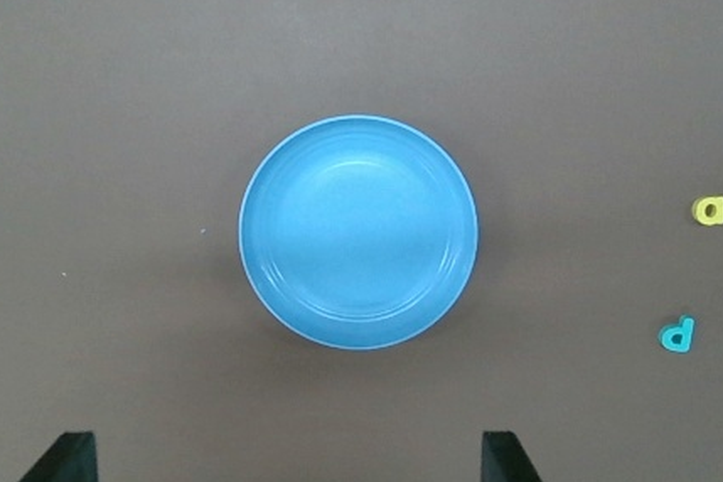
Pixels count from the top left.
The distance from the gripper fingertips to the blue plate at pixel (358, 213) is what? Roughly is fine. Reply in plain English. Straight-line range from the fingertips to the blue plate at pixel (358, 213): 40cm.
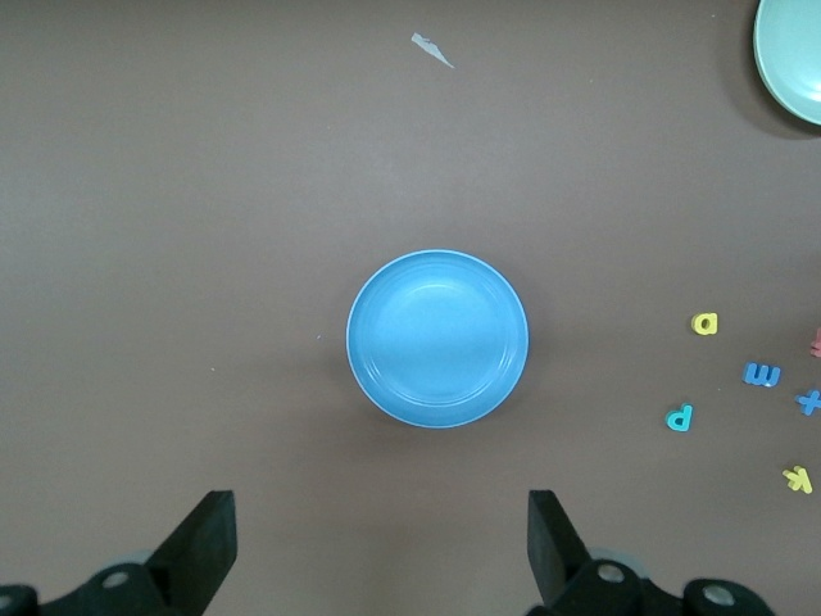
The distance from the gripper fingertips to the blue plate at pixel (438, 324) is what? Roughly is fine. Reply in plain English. Straight-line range from the fingertips to the blue plate at pixel (438, 324): 40cm.
